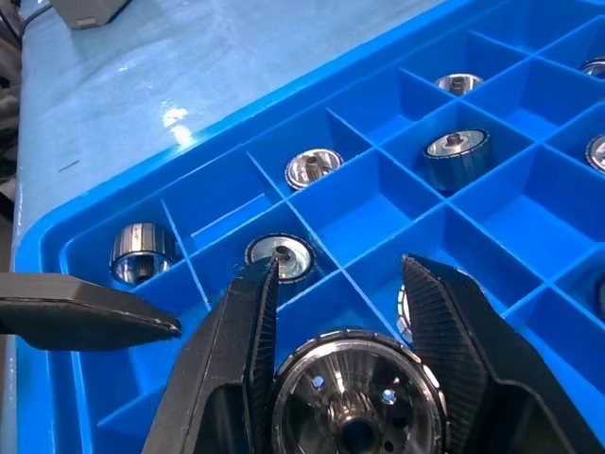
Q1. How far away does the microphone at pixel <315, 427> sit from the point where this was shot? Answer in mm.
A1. not found

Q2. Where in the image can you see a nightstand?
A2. not in the image

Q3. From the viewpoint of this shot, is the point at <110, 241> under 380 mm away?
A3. yes

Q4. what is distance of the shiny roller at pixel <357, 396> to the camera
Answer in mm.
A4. 74 mm

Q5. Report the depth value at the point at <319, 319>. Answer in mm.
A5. 171 mm

